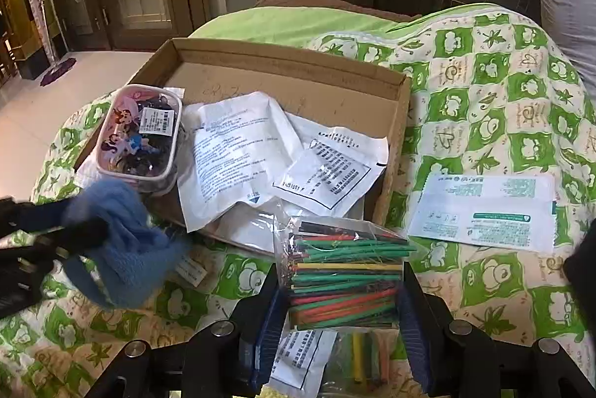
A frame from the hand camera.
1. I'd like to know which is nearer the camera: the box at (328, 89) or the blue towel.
the blue towel
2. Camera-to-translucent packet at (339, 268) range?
11.0 centimetres
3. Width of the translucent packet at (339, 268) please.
4.7 centimetres
